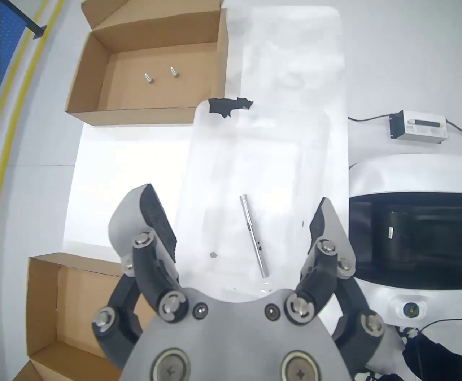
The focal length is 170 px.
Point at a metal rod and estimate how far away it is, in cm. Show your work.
Position in the image: (255, 241)
Endpoints: (242, 194), (266, 277)
Apparent size = sqrt((266 - 242)^2 + (277 - 194)^2) = 86 px
True size ≈ 15.5 cm
Distance from the camera = focal length * true size / apparent size = 170 * 15.5 / 86 = 30.6 cm
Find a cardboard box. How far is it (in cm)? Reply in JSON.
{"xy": [135, 37], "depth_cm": 37.7}
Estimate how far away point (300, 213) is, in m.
0.315
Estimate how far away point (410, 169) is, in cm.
51.3
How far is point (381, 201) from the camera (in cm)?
58.9
